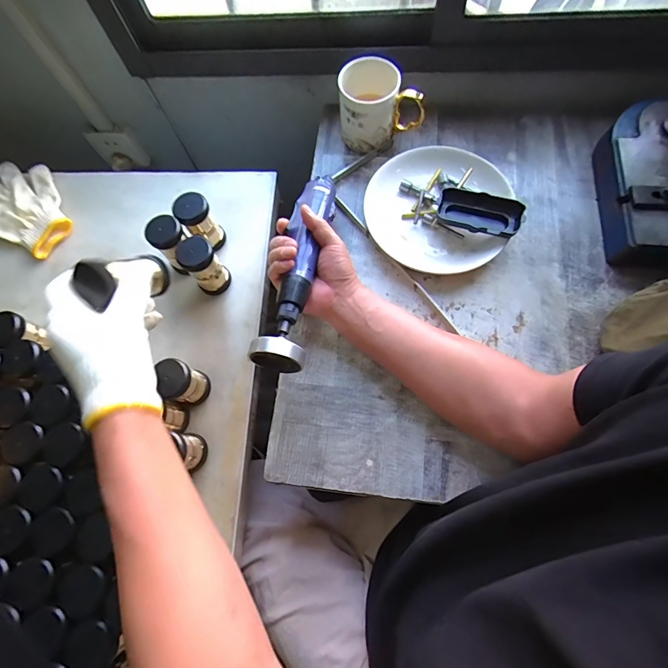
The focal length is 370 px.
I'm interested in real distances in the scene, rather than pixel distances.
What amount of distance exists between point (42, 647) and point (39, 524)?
0.351 ft

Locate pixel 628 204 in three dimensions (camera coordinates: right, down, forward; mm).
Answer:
(378, -167, 475)

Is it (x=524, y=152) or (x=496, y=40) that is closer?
(x=496, y=40)

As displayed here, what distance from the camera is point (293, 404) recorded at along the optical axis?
472 mm

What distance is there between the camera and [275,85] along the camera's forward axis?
0.58 m

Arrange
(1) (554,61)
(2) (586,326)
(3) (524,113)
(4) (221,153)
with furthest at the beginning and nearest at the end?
1. (4) (221,153)
2. (3) (524,113)
3. (1) (554,61)
4. (2) (586,326)

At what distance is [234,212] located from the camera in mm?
576

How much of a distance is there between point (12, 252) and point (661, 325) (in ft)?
2.80

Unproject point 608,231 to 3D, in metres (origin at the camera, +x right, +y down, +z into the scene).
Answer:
(0.382, -0.143, 0.514)

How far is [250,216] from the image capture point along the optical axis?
0.57 m

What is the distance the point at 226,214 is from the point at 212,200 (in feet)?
0.12

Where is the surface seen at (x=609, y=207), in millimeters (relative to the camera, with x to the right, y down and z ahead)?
(386, -178, 518)

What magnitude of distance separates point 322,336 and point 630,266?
16.75 inches

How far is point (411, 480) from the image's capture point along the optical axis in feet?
1.43

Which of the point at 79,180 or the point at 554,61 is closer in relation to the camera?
the point at 554,61

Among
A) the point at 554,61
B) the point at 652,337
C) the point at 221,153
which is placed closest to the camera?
the point at 652,337

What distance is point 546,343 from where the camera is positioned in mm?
479

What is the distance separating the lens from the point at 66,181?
23.88 inches

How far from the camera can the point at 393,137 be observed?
22.60 inches

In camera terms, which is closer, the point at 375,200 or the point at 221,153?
the point at 375,200

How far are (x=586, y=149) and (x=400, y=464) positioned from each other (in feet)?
1.83

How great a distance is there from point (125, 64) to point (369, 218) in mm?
460

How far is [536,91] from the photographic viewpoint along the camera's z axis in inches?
23.03
